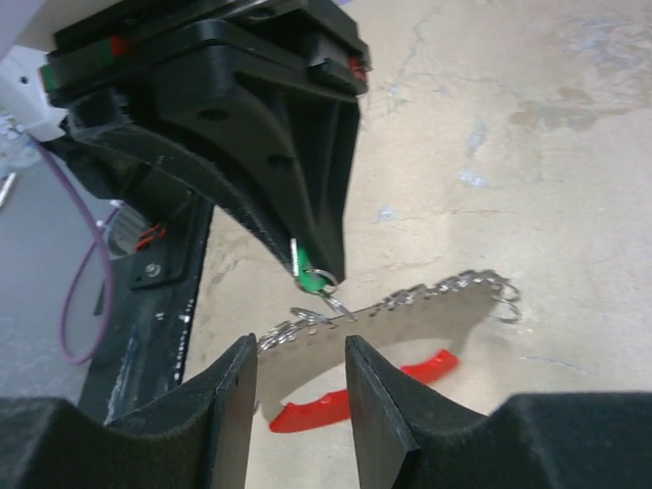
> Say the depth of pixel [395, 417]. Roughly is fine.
3 inches
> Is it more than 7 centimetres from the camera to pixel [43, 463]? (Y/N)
N
